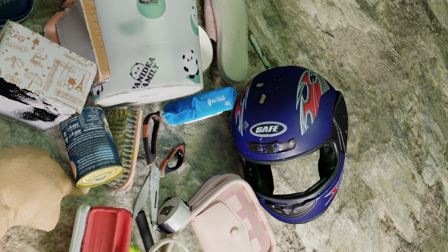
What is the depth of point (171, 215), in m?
0.70
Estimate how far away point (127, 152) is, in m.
0.66
